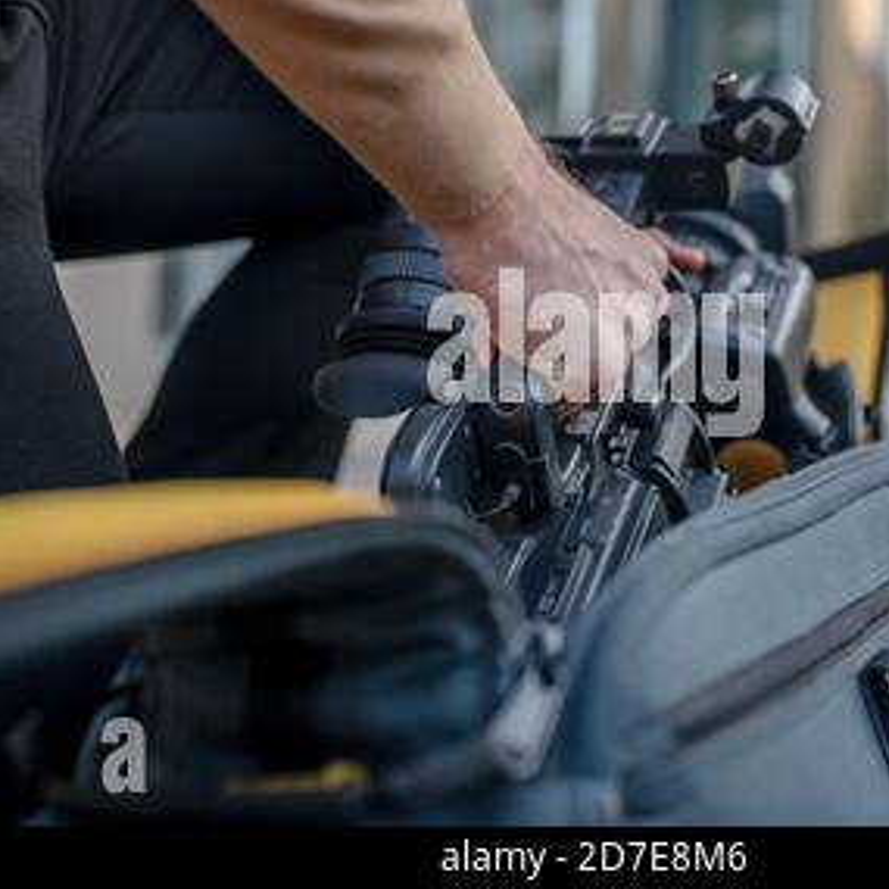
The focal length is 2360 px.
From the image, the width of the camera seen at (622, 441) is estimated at 0.22 meters.
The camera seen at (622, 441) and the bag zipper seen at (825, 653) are 0.22 meters apart.
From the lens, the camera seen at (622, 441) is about 1.29 meters away.
